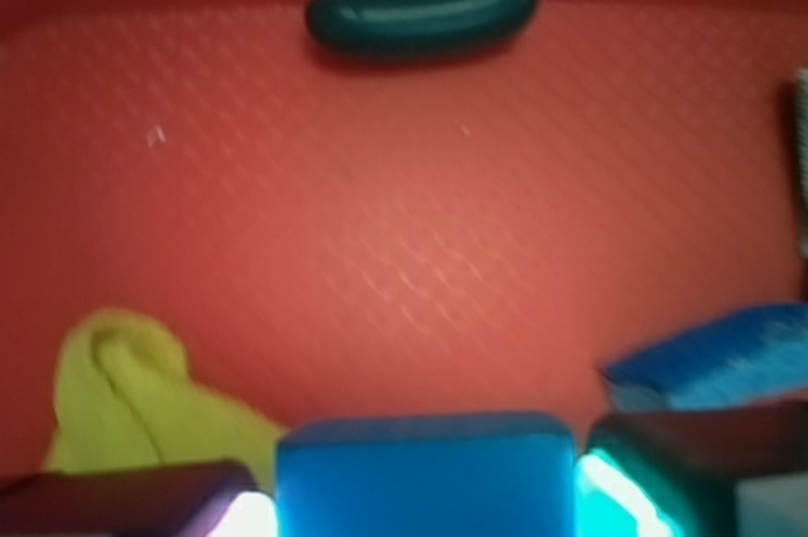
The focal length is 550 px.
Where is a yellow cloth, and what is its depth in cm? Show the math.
Pixel: (132, 409)
Edges: (55, 387), (244, 406)
Apparent size = sqrt((244 - 55)^2 + (406 - 387)^2) = 190 px
True size ≈ 5.5 cm
Depth = focal length * true size / apparent size = 550 * 5.5 / 190 = 15.9 cm
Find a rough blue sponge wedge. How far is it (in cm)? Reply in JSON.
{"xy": [767, 351], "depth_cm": 15.8}
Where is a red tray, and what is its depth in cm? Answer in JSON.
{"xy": [360, 241], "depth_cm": 17.2}
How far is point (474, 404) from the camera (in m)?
0.17
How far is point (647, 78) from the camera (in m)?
0.18
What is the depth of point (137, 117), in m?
0.17
